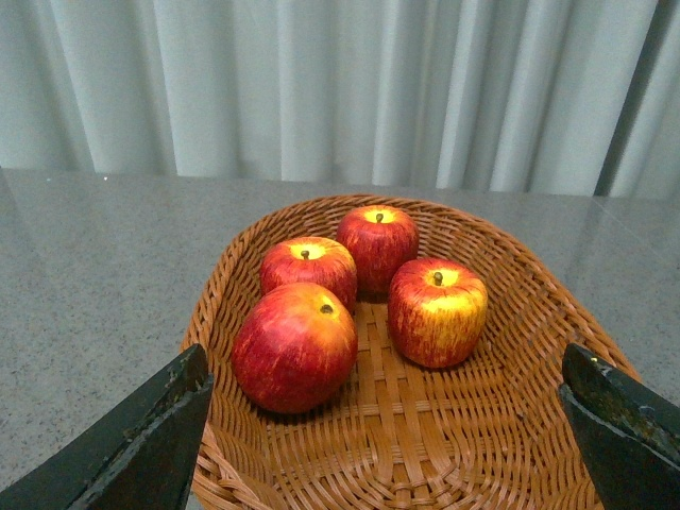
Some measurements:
The arm brings its fingertips to the wicker basket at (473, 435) by translating the gripper 7.0 cm to the right, 14.5 cm down and 8.7 cm forward.
For alignment with the red apple at (320, 260), the direction of travel is left.
Counting only the direction the gripper points, the red apple at (320, 260) is ahead of the jaw tips by 17.8 cm.
